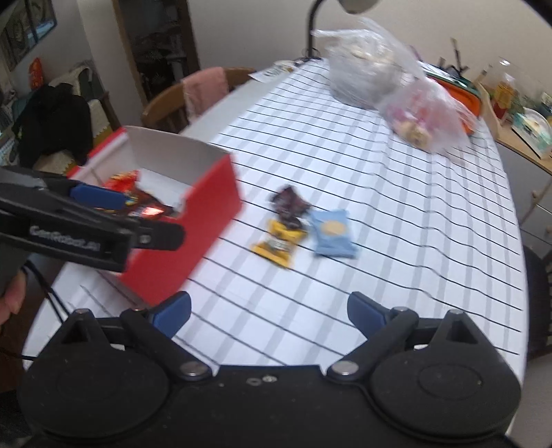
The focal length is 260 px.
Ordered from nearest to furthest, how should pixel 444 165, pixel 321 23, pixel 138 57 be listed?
pixel 444 165, pixel 321 23, pixel 138 57

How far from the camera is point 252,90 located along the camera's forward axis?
26.64 inches

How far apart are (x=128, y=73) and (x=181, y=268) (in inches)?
83.25

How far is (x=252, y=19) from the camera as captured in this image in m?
0.786

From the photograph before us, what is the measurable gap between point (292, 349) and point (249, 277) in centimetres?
10.9

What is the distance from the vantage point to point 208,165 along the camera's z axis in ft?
1.210

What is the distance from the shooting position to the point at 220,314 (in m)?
0.304

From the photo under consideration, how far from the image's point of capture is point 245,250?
357 millimetres

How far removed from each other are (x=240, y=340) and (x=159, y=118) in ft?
2.363

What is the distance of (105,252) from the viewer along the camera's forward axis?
99 mm

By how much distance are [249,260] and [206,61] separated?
1.177 m

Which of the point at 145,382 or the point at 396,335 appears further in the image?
the point at 396,335

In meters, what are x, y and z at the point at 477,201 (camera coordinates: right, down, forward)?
(0.406, -0.065, 0.380)

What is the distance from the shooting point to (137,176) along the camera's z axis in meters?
0.398

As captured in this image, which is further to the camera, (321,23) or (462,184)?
(321,23)

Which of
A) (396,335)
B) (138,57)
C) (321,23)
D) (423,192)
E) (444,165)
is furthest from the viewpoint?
(138,57)

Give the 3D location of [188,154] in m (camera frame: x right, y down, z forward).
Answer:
(-0.129, -0.126, 0.373)

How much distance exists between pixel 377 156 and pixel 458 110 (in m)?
0.217

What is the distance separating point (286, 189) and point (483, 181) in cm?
45.1

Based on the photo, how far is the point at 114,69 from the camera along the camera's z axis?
1.404 m

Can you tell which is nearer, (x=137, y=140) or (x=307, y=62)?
(x=137, y=140)

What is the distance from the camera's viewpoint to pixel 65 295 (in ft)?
1.055

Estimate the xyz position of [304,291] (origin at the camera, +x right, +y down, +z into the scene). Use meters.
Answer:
(0.042, 0.072, 0.315)
